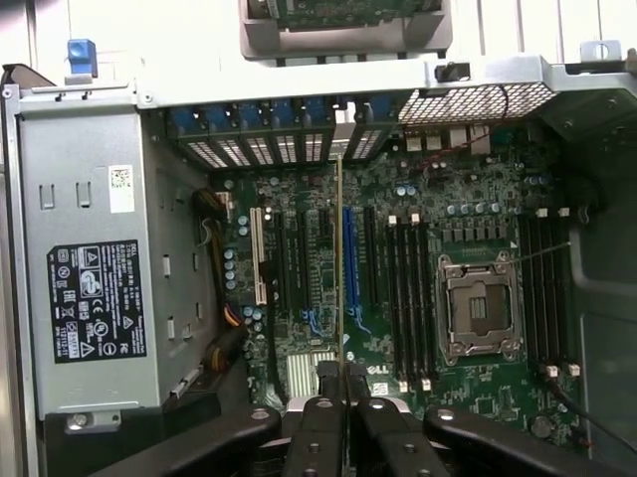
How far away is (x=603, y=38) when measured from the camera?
388mm

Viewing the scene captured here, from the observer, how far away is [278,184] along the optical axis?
360 mm

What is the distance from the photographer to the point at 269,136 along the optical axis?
0.265m

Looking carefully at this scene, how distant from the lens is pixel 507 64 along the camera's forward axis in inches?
8.42

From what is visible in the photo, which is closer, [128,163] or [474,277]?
[128,163]

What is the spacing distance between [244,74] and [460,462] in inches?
7.86

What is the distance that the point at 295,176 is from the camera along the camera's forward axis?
0.360 metres

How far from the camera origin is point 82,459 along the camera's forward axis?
0.693ft

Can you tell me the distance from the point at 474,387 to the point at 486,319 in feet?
0.210

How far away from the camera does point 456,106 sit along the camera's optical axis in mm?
291

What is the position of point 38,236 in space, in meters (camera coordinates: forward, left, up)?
(0.211, 0.152, 0.004)

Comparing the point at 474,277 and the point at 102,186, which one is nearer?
the point at 102,186

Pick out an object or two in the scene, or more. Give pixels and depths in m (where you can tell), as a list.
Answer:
- CPU socket (481, 308): 0.360 m
- ram (340, 268)

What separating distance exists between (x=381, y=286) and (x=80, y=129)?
0.260 m

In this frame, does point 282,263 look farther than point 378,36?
No

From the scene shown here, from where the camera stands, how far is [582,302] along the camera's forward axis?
13.95 inches

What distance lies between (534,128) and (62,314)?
381 mm

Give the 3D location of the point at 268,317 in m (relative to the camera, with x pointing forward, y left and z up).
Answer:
(0.346, 0.043, -0.065)
